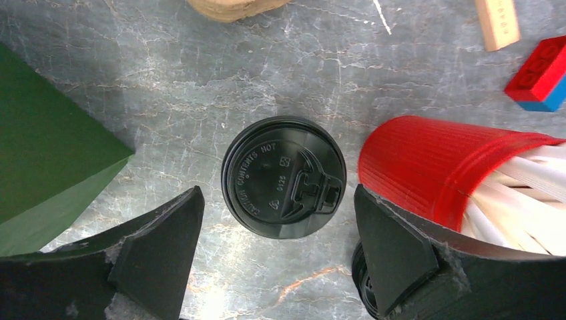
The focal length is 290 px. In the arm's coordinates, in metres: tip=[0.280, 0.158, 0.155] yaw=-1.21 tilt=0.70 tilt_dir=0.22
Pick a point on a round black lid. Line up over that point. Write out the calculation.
Round black lid: at (284, 166)
Spot straight below the gripper: (271, 173)
Gap right in the image ≈ 0.009 m
Gap up in the image ≈ 0.004 m
Image right, in the arm's axes = (cos(yaw), sin(yaw)) = (cos(-1.21), sin(-1.21)) = (0.353, -0.936)
Image up, in the arm's axes = (-sin(yaw), cos(yaw)) = (0.936, 0.353)
Move = gap right · image right + gap up · image up = 0.009 · (0.353, -0.936) + 0.004 · (0.936, 0.353) = (0.007, -0.007) m
New position = tip + move = (0.280, 0.158) + (0.007, -0.007) = (0.287, 0.151) m
Distance to move = √(0.007² + (-0.007)²) = 0.010 m
Lined up before moving (within 0.02 m)? 0.010 < 0.02, so yes
